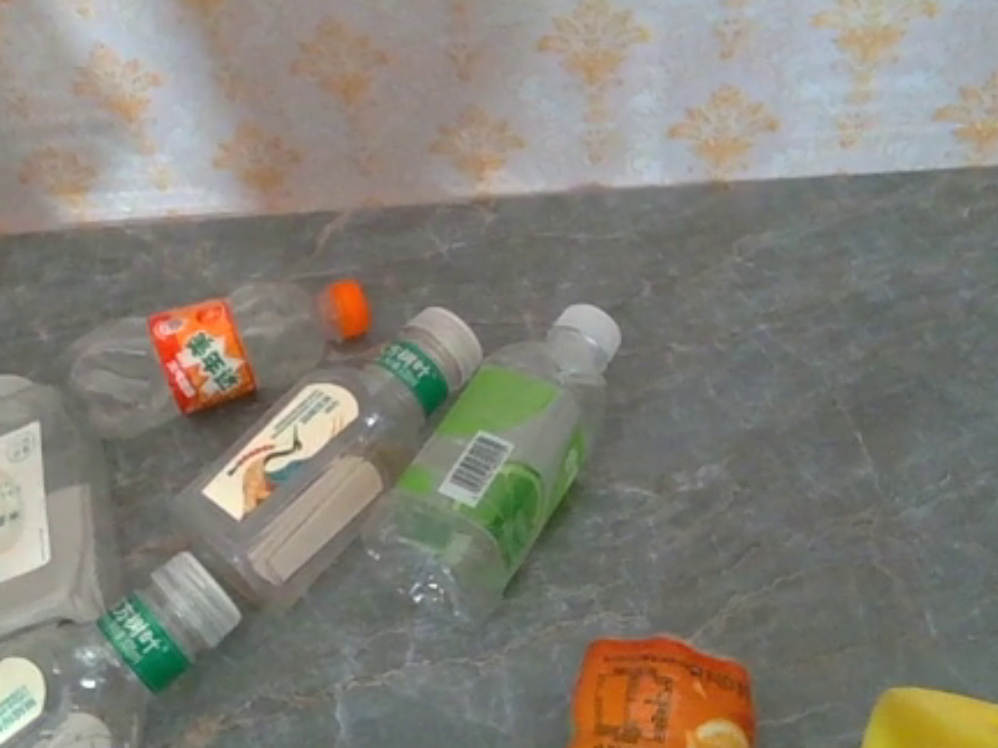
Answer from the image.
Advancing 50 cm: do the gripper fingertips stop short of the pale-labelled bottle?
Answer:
No.
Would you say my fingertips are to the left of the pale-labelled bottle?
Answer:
No.
